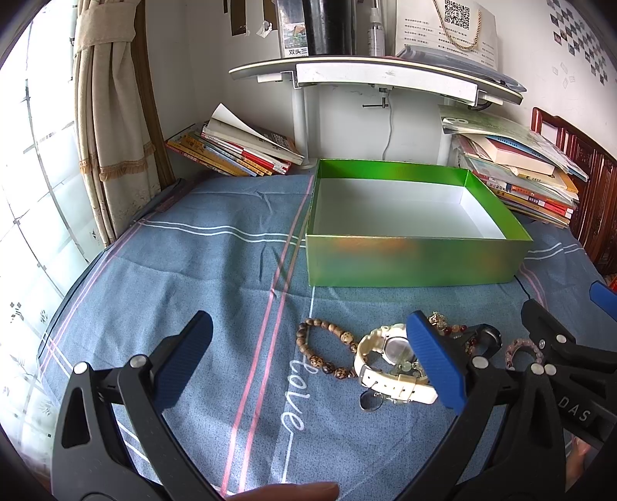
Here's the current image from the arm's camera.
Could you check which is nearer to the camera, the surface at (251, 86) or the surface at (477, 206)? the surface at (477, 206)
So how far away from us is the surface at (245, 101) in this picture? 530 mm
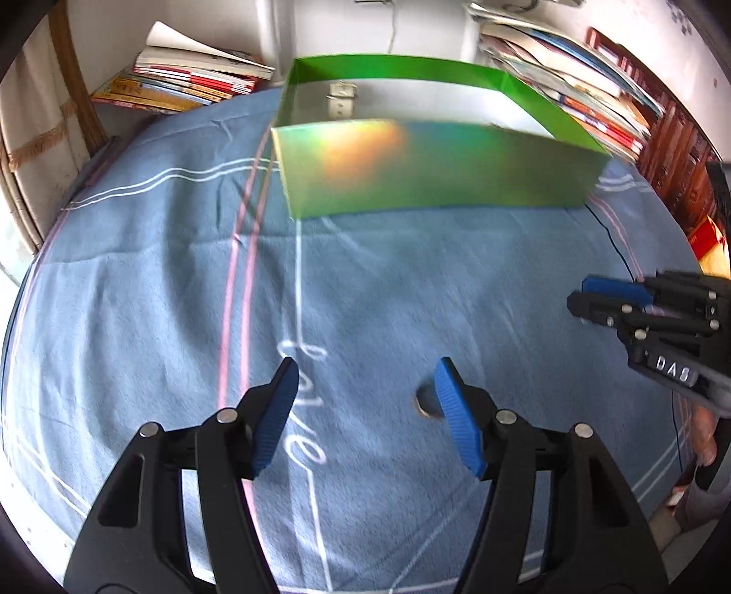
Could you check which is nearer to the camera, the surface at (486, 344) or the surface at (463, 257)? the surface at (486, 344)
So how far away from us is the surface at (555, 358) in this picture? 142 mm
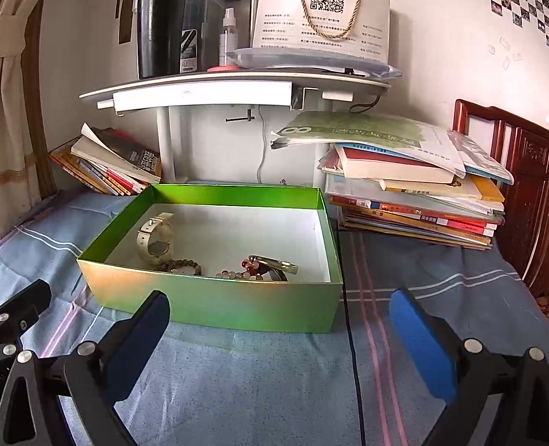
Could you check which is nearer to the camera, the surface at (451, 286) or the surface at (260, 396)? the surface at (260, 396)
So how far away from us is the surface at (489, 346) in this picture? 205 mm
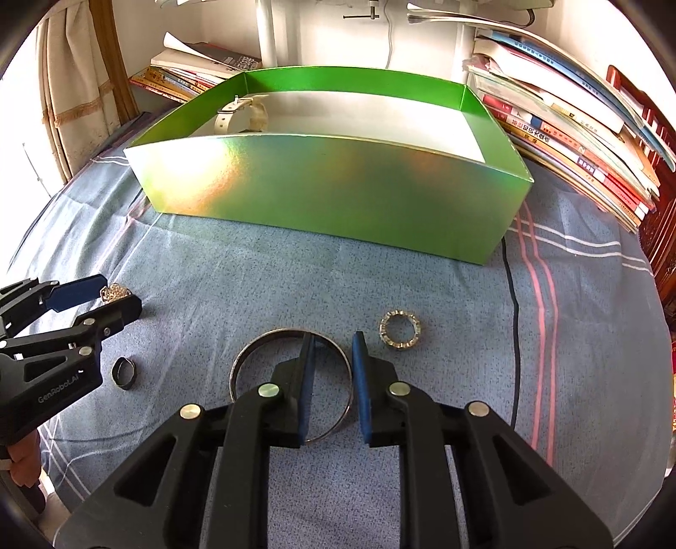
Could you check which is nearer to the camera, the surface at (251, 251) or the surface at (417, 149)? the surface at (417, 149)
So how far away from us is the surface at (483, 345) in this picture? 126 mm
